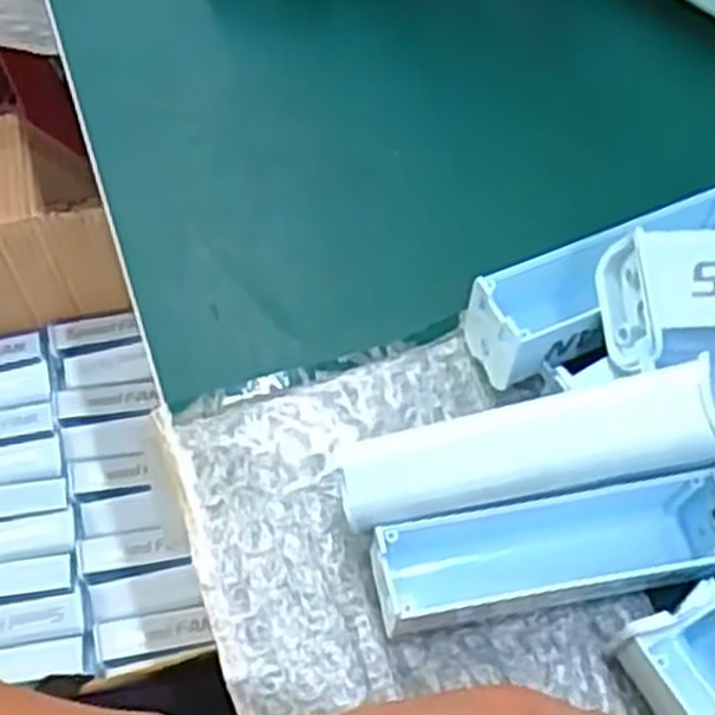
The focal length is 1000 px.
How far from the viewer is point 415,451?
27.2cm

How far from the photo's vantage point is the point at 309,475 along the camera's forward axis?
1.009 feet

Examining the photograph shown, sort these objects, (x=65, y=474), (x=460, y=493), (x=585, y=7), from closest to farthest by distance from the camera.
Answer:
1. (x=460, y=493)
2. (x=585, y=7)
3. (x=65, y=474)

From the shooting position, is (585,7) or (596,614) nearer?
(596,614)

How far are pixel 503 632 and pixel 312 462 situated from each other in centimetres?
7.6

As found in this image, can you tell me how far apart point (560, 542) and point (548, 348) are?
5.8 cm

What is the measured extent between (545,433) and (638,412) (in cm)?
2.4

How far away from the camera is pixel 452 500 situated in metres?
0.27

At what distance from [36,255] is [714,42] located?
0.52m

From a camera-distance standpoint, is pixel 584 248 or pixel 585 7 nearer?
pixel 584 248

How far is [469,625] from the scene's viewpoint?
284mm

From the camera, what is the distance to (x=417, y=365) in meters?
0.33

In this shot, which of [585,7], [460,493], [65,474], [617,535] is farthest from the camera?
[65,474]

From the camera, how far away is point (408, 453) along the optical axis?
0.27m

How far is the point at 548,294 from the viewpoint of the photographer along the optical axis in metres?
0.33

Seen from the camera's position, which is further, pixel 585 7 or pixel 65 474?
pixel 65 474

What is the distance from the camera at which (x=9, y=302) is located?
814 millimetres

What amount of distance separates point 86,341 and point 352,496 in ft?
2.04

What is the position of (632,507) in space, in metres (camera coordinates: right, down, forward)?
(0.080, 0.044, 0.296)

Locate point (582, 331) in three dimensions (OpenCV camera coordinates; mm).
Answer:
(68, -7, 310)

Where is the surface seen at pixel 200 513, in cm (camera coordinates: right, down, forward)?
(-4.8, 4.8, 30.4)

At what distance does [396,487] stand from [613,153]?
1.088 feet

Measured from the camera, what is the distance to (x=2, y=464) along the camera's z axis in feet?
2.60
